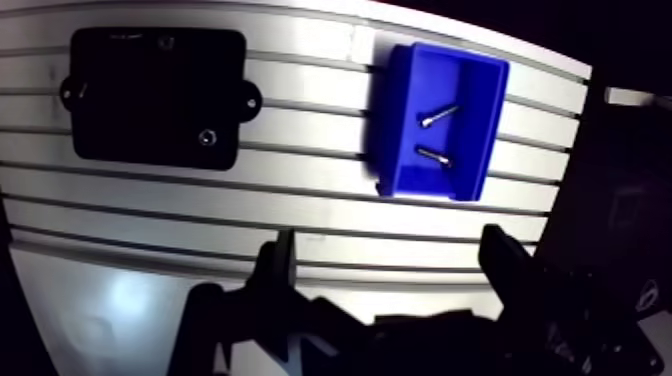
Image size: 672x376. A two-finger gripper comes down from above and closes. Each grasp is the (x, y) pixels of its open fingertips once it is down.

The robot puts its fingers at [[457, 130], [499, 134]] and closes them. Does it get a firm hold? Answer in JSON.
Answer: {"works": true}

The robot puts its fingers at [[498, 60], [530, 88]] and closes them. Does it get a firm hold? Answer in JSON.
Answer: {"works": false, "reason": "finger_hits_object"}

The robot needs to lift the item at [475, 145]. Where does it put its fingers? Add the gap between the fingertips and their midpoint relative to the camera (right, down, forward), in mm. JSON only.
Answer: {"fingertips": [[373, 97], [422, 104]], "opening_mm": 52, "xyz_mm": [75, -89, 364]}

